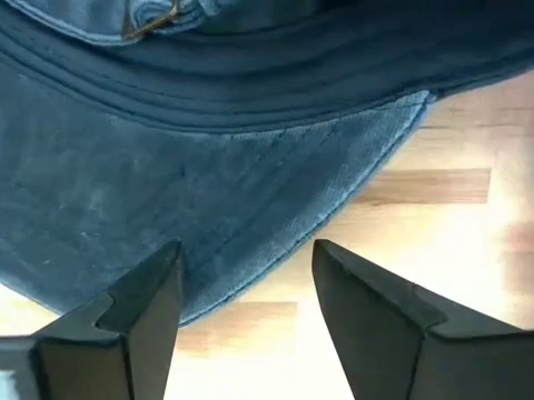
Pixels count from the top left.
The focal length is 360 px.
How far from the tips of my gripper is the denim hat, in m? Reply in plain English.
Right now, the denim hat is 0.070 meters from the gripper tips.

